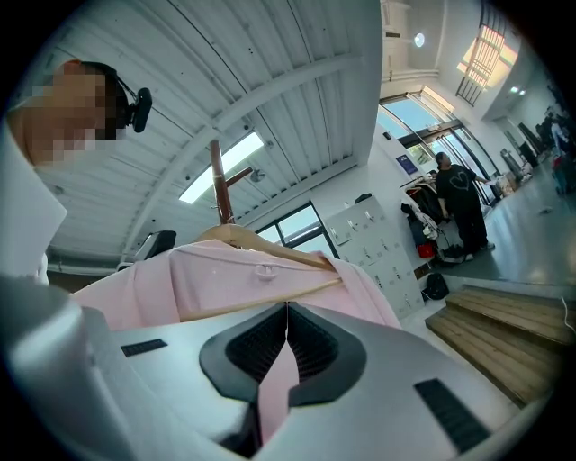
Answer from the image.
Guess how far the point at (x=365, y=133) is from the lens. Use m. 1.64
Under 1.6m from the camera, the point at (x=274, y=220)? No
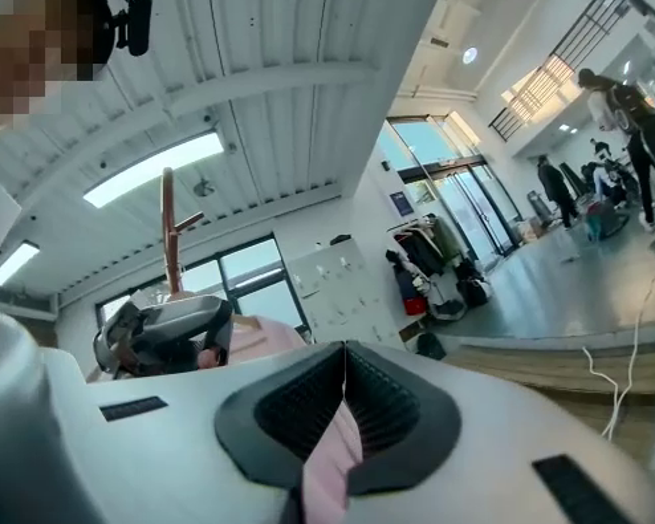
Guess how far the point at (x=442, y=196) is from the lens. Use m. 3.54
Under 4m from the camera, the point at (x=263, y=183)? Yes
